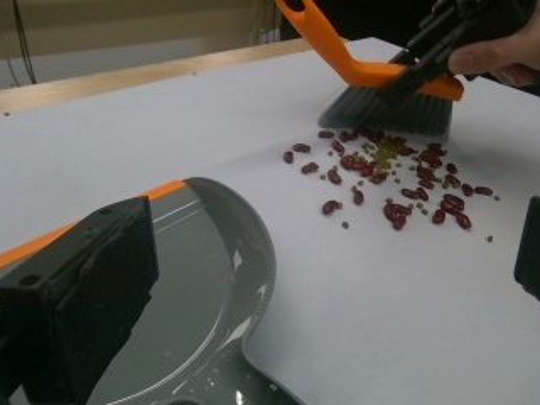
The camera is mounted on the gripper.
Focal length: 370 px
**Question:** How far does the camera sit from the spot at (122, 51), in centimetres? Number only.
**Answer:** 146.7

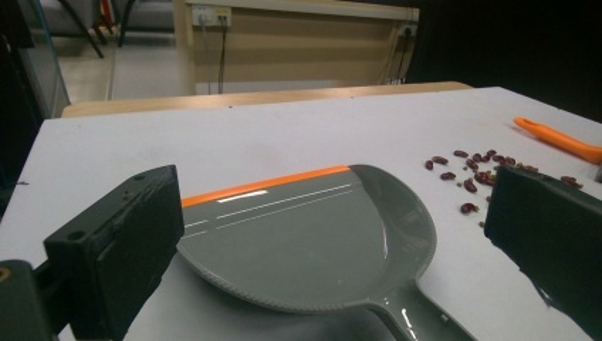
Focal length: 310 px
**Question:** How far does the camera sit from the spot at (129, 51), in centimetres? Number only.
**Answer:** 316.0

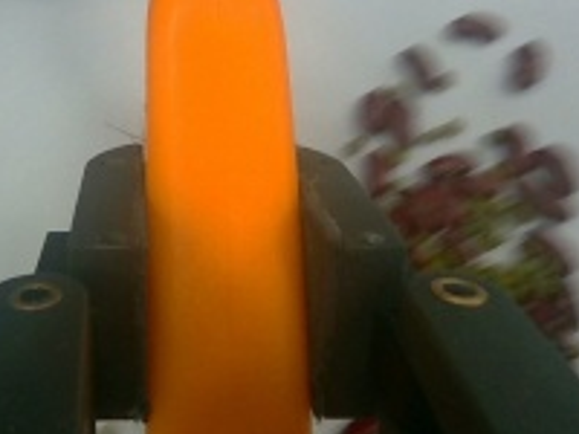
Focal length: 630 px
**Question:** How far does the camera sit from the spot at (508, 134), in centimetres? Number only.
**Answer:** 21.1

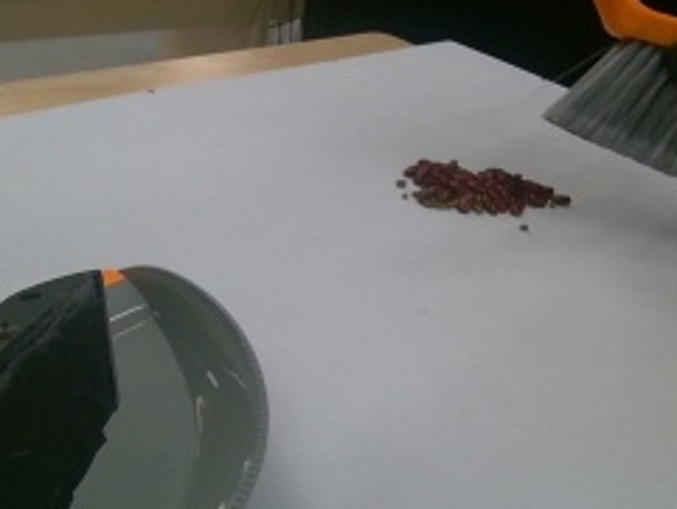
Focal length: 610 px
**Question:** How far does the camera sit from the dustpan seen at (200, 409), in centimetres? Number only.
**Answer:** 21.7

